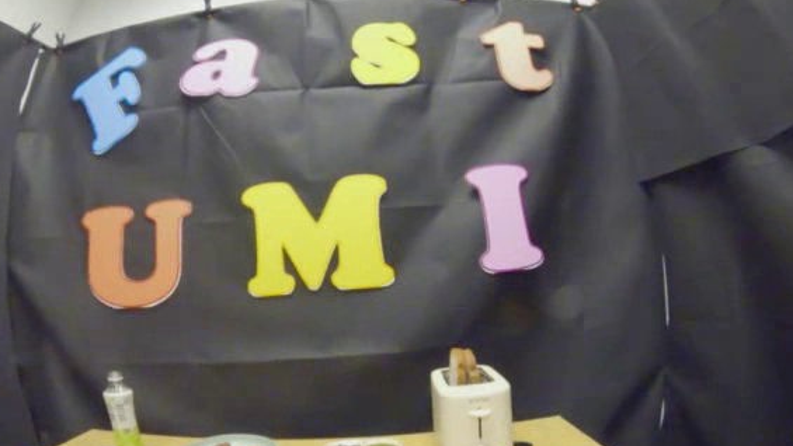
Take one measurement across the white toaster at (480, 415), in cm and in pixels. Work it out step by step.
Actual span ≈ 13.4 cm
Opposite edges: (432, 419), (512, 414)
Span in the image = √((512 - 432)² + (419 - 414)²) = 80 px
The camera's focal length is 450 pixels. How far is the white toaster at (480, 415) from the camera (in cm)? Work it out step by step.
Depth = focal length × actual span / span in the image = 450 × 13.4 / 80 = 75.4 cm
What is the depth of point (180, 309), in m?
1.016
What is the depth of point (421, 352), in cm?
106.2
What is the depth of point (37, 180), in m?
0.956
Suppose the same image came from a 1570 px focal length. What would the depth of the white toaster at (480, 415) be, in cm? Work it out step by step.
Depth = focal length × actual span / span in the image = 1570 × 13.4 / 80 = 263.0 cm
